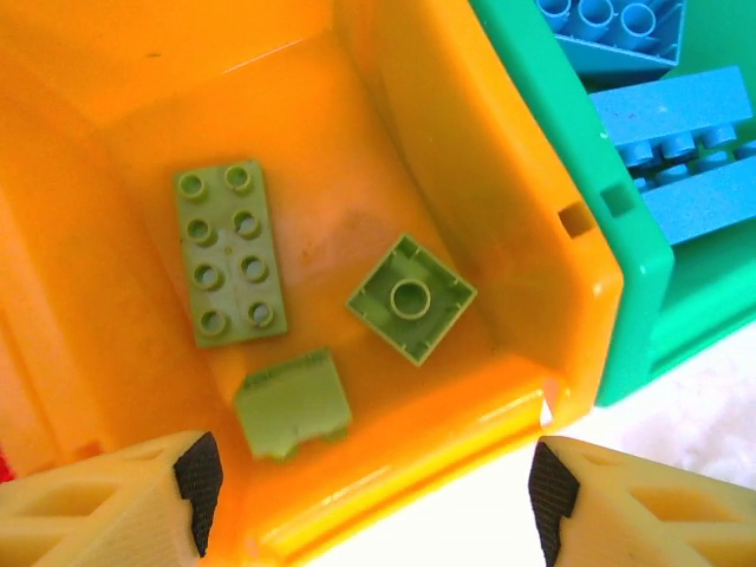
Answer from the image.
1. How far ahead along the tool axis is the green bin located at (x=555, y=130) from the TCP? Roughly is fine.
The fingertips would draw level with the green bin located at (x=555, y=130) after a forward move of 4 centimeters.
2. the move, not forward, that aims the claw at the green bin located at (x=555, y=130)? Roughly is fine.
To line the gripper up with the green bin located at (x=555, y=130), it should move 4 centimeters to the right and 6 centimeters up.
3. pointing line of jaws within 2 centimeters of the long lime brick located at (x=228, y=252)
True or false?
False
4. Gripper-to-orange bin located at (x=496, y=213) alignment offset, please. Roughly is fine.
You point straight at the orange bin located at (x=496, y=213) after moving 3 centimeters to the right and 4 centimeters up.
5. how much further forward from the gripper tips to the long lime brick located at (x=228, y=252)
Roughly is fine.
Along the tool axis, the long lime brick located at (x=228, y=252) sits beyond the tool tip by 8 centimeters.
